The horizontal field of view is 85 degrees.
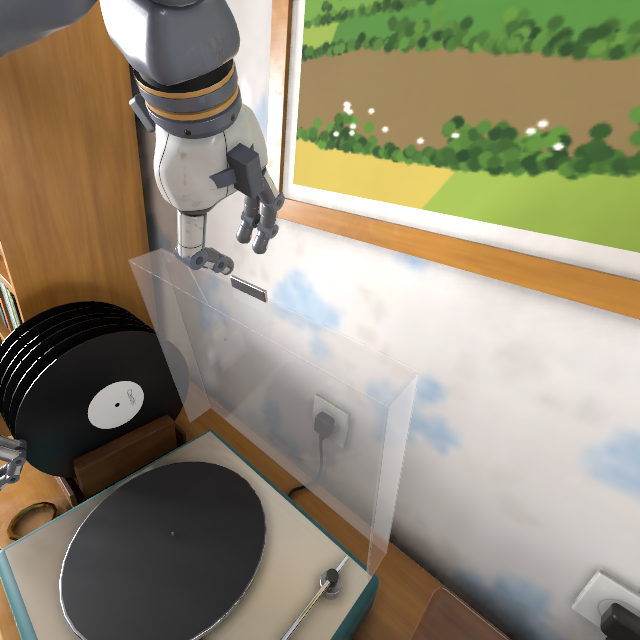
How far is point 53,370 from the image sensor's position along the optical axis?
1.846 feet

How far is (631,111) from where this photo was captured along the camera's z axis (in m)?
0.309

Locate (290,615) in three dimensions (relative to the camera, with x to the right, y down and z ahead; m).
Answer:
(-0.039, 0.390, 0.461)

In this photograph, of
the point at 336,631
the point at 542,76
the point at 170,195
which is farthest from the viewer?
the point at 336,631

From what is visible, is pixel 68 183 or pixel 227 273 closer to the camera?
pixel 227 273

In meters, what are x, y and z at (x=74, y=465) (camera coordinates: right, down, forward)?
(-0.442, 0.262, 0.629)

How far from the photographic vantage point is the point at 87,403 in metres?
0.624

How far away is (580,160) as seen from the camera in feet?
1.116

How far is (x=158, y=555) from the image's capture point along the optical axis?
49.9 cm

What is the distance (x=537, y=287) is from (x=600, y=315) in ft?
0.217

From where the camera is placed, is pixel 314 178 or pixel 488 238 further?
pixel 314 178

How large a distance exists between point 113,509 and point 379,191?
63.2cm

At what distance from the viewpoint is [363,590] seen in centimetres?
49.7

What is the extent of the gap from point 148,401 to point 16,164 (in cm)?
53.5

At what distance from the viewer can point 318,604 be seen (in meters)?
0.475

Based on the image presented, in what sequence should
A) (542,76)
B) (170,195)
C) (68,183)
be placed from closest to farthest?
(170,195) < (542,76) < (68,183)

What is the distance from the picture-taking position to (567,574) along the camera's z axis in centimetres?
46.9

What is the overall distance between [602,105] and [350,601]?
0.645 metres

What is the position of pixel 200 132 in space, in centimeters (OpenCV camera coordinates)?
(-7.4, -11.6, 21.6)

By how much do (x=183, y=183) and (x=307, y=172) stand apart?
35.3cm

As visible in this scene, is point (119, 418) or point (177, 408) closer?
point (119, 418)

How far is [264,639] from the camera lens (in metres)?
0.436

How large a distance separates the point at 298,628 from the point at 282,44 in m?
0.803
